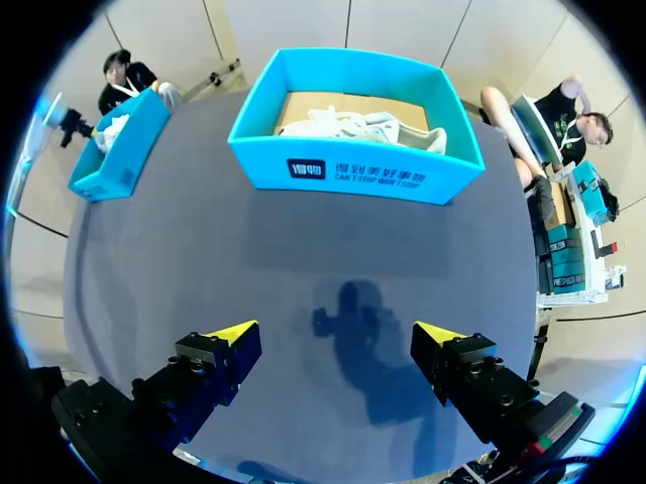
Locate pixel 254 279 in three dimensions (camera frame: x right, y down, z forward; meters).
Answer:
(-0.137, 0.053, 0.335)

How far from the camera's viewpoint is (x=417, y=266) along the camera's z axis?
352 mm

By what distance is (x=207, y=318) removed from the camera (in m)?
0.315

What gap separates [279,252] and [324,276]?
0.086 m

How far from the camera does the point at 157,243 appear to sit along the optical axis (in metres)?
0.337

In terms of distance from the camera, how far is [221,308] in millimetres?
321

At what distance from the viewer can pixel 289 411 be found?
28.6cm

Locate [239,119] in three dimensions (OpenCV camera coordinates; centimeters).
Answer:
(-14.1, -18.6, 24.4)

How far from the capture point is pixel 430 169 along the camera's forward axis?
0.274 m

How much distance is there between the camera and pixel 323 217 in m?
0.364

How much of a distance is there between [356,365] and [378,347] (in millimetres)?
47

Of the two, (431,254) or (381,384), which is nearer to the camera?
(381,384)

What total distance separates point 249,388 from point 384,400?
0.237 meters

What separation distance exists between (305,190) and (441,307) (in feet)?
1.061

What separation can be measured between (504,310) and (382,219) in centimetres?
33.9

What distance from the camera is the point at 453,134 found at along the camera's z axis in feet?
1.035

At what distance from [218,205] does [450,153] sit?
45.6 cm

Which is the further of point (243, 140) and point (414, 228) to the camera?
point (414, 228)

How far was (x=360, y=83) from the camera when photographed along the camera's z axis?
394 millimetres

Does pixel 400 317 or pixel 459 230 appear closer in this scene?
pixel 400 317

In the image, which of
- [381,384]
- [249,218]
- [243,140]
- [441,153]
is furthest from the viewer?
[249,218]

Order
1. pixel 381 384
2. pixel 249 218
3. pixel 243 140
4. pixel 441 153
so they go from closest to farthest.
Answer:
pixel 243 140, pixel 441 153, pixel 381 384, pixel 249 218

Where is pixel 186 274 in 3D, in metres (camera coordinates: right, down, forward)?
(-0.286, 0.051, 0.328)
